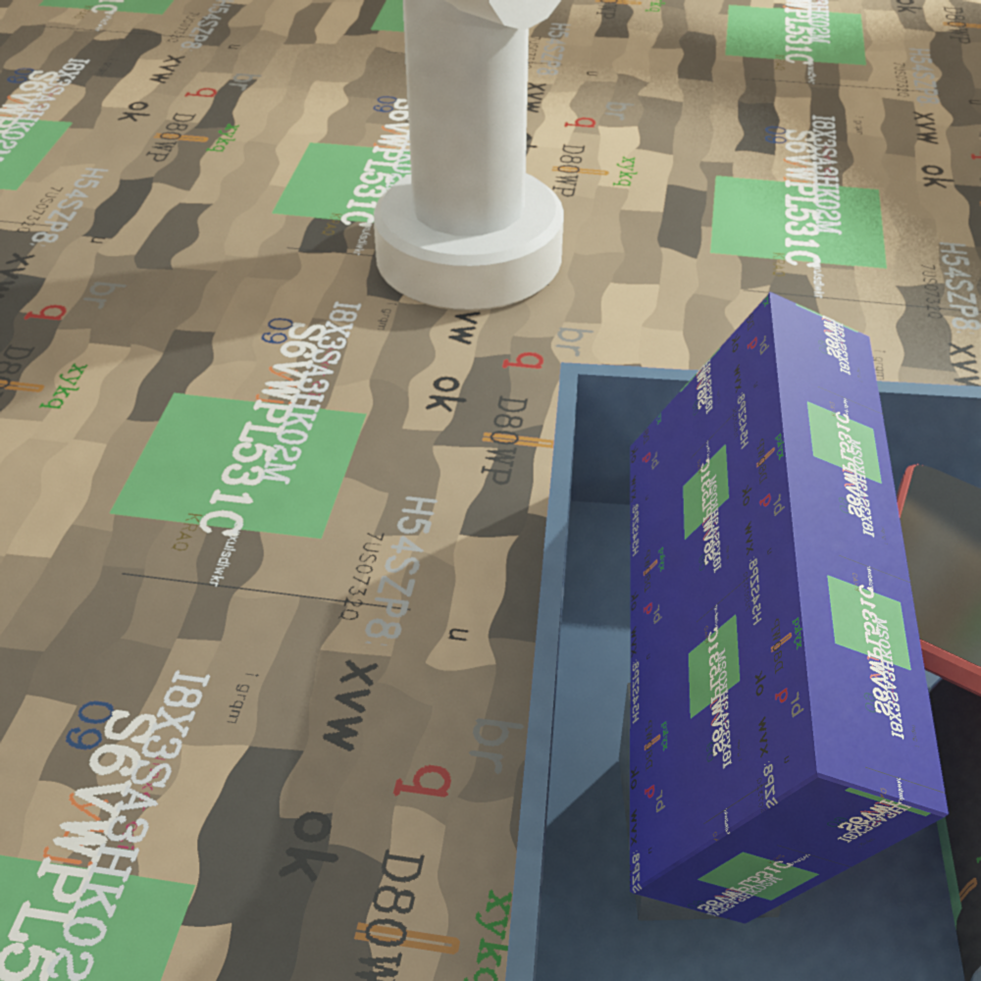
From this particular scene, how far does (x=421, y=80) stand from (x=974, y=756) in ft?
1.333

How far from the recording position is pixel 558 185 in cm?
79.1

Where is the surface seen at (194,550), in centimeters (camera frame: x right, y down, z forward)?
(-12.8, 2.6, 56.6)

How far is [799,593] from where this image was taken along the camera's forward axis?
34.8 cm

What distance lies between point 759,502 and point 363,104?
57.3 cm

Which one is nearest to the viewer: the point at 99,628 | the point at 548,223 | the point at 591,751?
the point at 591,751

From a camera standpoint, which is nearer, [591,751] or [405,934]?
[405,934]

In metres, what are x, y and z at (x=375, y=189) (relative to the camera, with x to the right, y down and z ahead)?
(-0.069, -0.181, 0.787)

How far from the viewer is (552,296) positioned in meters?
0.706

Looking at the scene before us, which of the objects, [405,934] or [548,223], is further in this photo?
[548,223]

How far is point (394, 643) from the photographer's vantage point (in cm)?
52.9

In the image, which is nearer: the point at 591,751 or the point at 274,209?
the point at 591,751

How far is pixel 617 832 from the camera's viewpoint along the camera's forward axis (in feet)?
1.514

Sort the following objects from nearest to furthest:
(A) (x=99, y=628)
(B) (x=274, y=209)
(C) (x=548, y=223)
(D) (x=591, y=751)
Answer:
(D) (x=591, y=751)
(A) (x=99, y=628)
(C) (x=548, y=223)
(B) (x=274, y=209)

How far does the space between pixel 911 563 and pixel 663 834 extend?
0.126 metres

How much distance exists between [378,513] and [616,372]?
127 mm

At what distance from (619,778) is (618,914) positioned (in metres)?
0.054

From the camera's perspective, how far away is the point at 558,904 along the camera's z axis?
1.447 ft

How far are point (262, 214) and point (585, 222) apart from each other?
0.621 ft

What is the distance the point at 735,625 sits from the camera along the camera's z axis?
373 mm

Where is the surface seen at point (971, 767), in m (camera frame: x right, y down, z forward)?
(0.153, 0.088, 0.414)

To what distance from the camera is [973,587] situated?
1.383 ft

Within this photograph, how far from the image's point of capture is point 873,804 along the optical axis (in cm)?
32.4
